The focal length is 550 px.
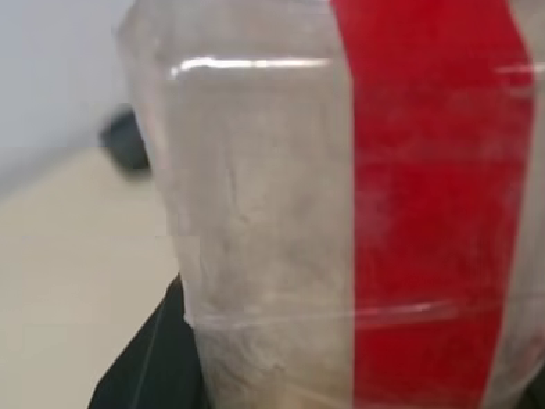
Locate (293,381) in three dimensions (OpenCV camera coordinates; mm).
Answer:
(2, 19, 59)

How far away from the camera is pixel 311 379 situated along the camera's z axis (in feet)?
0.193

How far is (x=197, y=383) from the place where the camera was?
6.2 cm

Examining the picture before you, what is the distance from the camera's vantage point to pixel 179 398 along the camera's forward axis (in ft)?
0.201

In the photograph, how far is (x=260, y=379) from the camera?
0.060m

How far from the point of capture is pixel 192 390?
2.43 inches

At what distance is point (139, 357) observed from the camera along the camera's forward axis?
0.069m

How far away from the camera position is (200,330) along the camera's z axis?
6.4 centimetres

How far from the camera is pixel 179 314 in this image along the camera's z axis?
6.8cm

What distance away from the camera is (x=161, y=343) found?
0.223 ft
